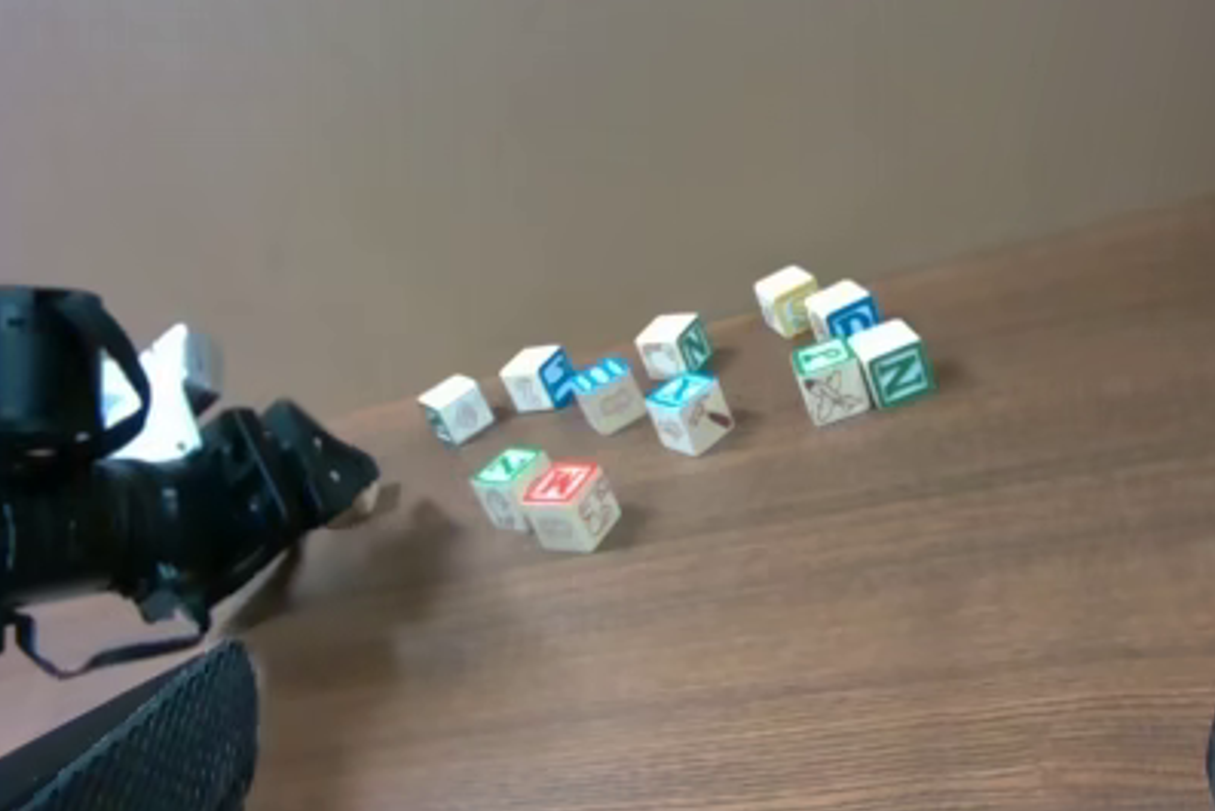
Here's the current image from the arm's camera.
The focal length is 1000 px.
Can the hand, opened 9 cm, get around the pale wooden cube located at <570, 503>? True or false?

true

